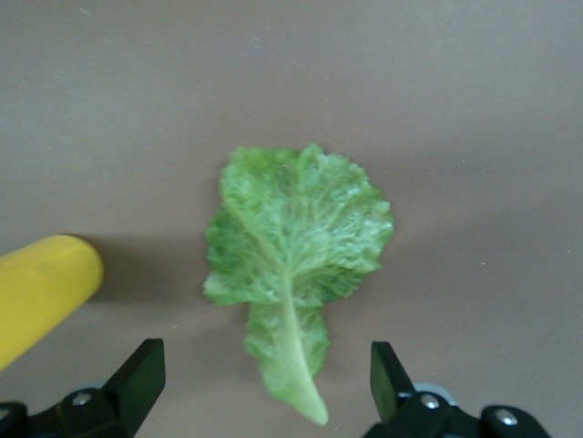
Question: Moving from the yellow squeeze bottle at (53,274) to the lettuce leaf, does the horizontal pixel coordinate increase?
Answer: yes

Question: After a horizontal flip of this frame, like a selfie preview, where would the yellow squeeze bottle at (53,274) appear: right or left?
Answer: right

